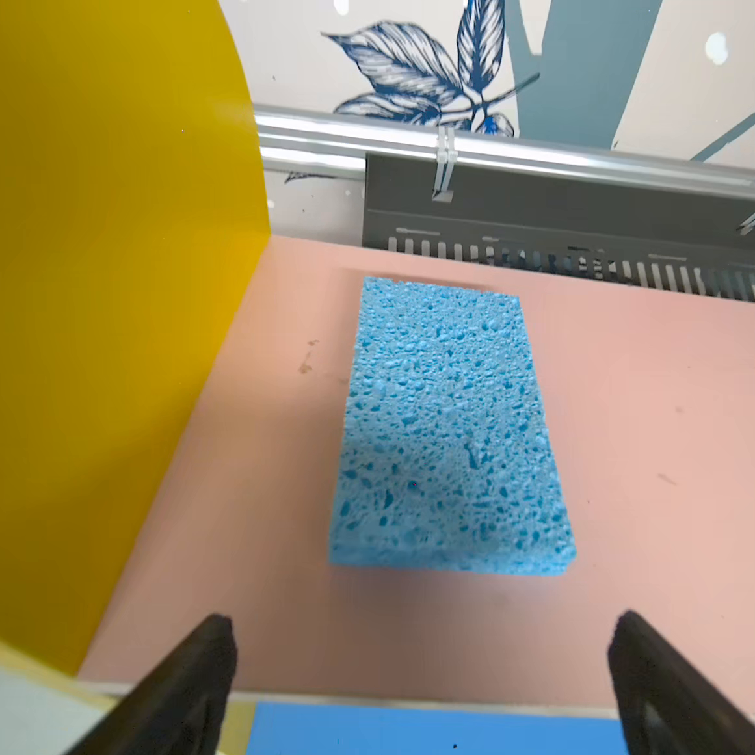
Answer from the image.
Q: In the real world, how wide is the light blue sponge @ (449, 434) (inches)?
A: It's about 2.9 inches across.
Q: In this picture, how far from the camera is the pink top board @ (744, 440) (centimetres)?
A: 19.5 centimetres, roughly.
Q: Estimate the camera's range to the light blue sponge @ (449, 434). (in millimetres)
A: The depth is 154 millimetres.
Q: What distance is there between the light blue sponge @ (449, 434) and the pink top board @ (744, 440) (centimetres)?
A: 14.1 centimetres or so.
